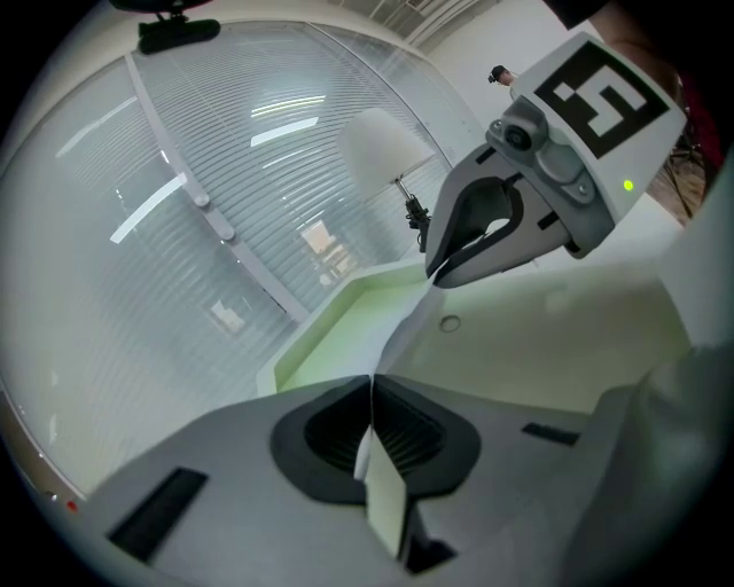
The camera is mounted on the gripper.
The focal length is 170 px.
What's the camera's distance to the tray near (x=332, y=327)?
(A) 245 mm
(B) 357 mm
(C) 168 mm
(B)

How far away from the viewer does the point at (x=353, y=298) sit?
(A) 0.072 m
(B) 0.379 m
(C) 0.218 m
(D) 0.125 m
(B)

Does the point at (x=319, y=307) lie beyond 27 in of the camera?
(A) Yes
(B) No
(B)

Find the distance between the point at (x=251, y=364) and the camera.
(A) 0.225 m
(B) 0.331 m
(B)

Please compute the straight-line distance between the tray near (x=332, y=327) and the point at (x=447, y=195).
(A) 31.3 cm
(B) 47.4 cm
(A)

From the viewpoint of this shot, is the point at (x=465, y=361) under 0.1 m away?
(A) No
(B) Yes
(A)

